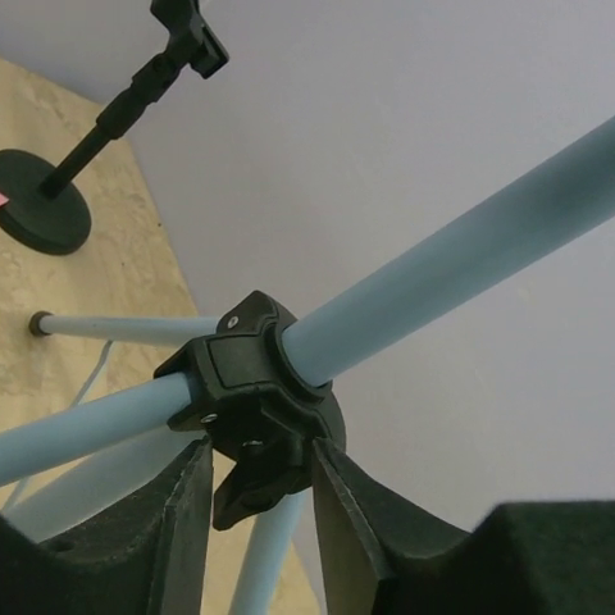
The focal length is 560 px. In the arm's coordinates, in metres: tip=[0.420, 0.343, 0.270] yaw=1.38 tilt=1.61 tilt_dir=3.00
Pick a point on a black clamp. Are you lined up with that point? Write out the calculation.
Black clamp: at (262, 413)
Going straight down, the gripper lands at: (261, 451)
Offset right in the image ≈ -0.008 m
Offset up in the image ≈ 0.004 m
Image right, in the arm's axes = (cos(yaw), sin(yaw)) = (cos(1.38), sin(1.38)) = (0.190, 0.982)
Image up, in the arm's axes = (-sin(yaw), cos(yaw)) = (-0.982, 0.190)
Move = offset right × image right + offset up × image up = -0.008 × (0.190, 0.982) + 0.004 × (-0.982, 0.190) = (-0.005, -0.007) m
Target = tip + move = (0.420, 0.343) + (-0.005, -0.007) = (0.415, 0.336) m
Distance to move = √((-0.005)² + (-0.007)²) = 0.009 m
Lined up (within 0.02 m)? 0.009 < 0.02, so yes
